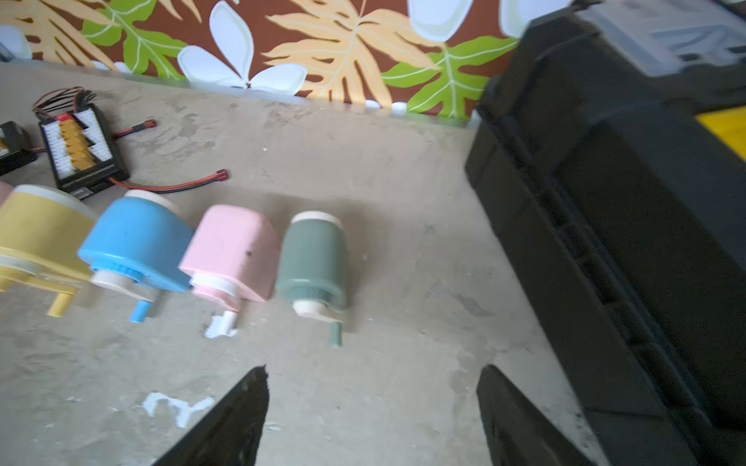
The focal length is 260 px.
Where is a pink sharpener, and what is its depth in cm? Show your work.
Location: (231, 258)
Edges: (199, 223), (265, 300)
Apparent size = sqrt((265 - 199)**2 + (300 - 223)**2) = 101 px
Physical size ~ 8.9 cm
Distance = focal length * physical size / apparent size = 260 * 8.9 / 101 = 22.9 cm
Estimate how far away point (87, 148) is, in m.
0.342
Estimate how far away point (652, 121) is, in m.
0.158
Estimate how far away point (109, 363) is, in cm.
24.6
